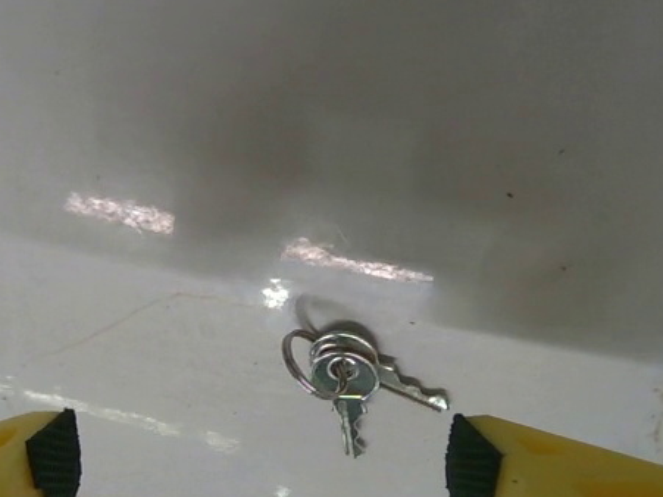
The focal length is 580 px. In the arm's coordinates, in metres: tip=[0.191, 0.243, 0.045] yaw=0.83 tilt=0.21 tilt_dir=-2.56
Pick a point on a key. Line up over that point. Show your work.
Key: pixel (349, 375)
Spot straight below the gripper: (293, 338)
Offset right in the picture ≈ 0.011 m
Offset up in the picture ≈ -0.008 m
Picture right, in the arm's axes = (cos(yaw), sin(yaw)) = (cos(0.83), sin(0.83)) = (0.675, 0.738)
Picture up, in the arm's axes = (-sin(yaw), cos(yaw)) = (-0.738, 0.675)
Move = offset right × picture right + offset up × picture up = 0.011 × (0.675, 0.738) + (-0.008) × (-0.738, 0.675) = (0.013, 0.003) m
Goal = tip + move = (0.191, 0.243) + (0.013, 0.003) = (0.204, 0.246) m
Length of the move = √(0.013² + 0.003²) = 0.013 m
Lined up before the move (within 0.02 m)? 0.013 < 0.02, so yes
